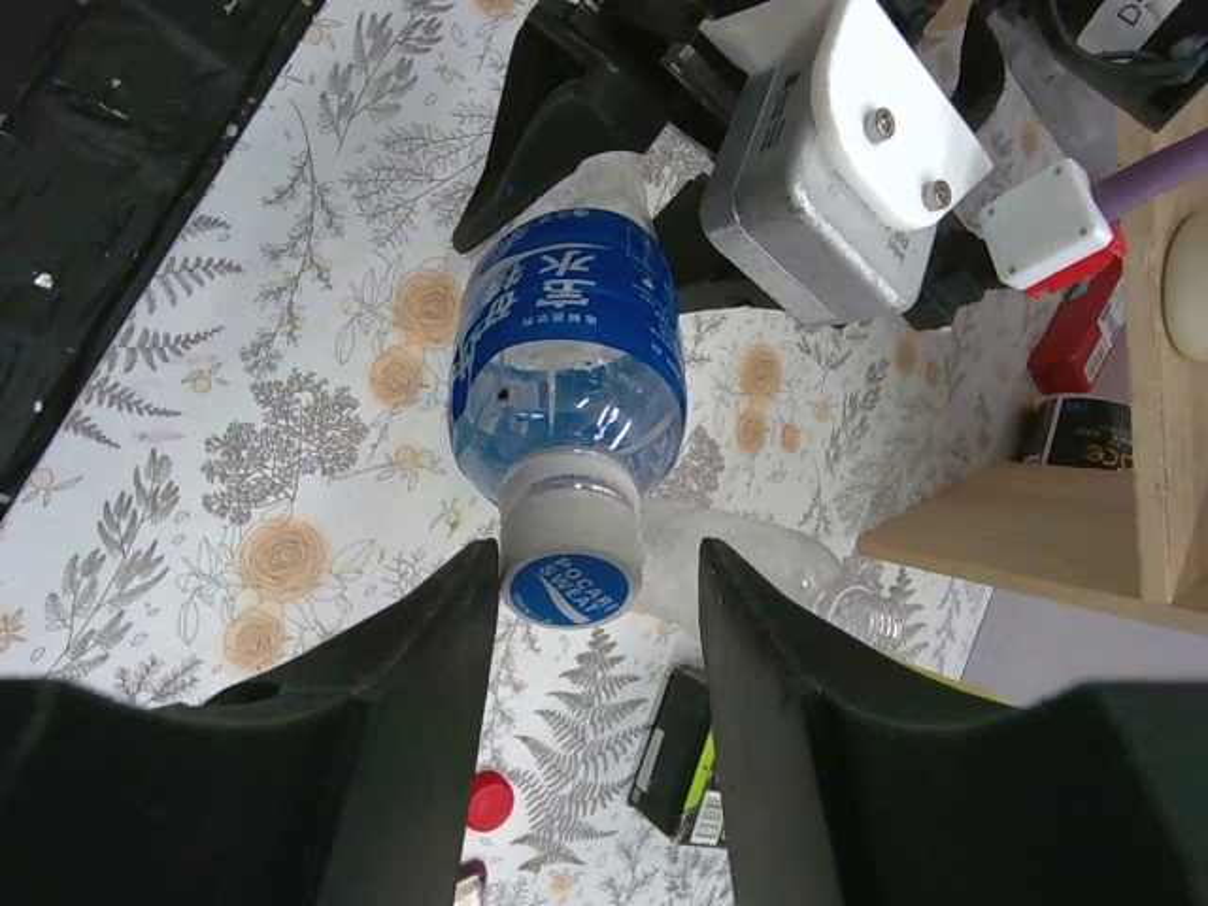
the depth move for the blue-labelled bottle to reach the red cap @ (493,797), relative to the camera, is farther
Sliding the red cap @ (493,797) over to the blue-labelled bottle would move it in the image in this vertical direction: up.
